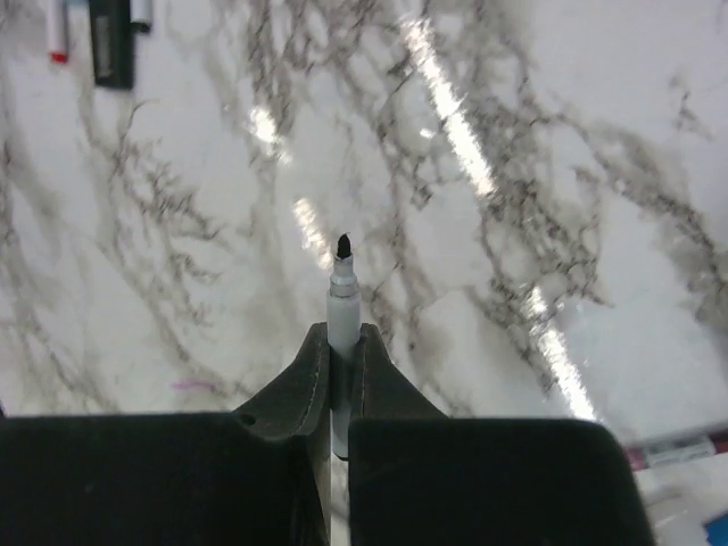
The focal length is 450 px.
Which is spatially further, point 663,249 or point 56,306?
point 56,306

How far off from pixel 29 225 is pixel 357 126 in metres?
0.246

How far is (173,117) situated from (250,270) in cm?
10.5

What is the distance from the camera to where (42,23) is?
0.287 meters

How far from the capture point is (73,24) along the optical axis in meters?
0.282

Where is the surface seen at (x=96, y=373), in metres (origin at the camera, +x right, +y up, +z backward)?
(-0.191, -0.069, -0.312)

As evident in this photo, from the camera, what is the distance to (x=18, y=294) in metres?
0.320

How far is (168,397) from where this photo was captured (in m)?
0.299

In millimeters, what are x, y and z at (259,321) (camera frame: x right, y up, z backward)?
(-66, -28, -276)

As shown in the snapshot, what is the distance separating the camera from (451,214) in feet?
0.789

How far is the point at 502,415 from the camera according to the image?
9.69 inches

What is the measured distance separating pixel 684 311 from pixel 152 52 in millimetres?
331

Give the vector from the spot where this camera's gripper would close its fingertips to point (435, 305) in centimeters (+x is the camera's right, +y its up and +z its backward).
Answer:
(4.4, 0.3, -9.9)

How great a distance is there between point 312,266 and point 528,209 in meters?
0.124

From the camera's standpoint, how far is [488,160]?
0.763 feet

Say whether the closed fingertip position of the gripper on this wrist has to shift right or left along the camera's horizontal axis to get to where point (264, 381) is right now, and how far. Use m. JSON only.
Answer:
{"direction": "left", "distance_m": 0.058}

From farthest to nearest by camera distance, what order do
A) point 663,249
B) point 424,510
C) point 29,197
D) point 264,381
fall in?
point 29,197, point 264,381, point 663,249, point 424,510

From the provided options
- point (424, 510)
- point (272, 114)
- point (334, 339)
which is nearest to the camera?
point (424, 510)

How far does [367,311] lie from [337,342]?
140 millimetres

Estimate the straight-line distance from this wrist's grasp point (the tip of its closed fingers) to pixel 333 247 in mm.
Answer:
116

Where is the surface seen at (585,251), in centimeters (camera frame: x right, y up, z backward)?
(11.1, 1.2, -22.7)

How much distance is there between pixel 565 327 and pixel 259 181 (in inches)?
7.47

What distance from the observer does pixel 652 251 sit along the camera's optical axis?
0.219m

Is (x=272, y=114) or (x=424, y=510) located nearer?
(x=424, y=510)

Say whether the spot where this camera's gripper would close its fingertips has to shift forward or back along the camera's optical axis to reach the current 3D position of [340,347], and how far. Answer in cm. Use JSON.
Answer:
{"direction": "back", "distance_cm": 3.0}

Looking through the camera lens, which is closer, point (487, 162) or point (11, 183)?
point (487, 162)

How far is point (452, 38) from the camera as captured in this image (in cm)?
22.9
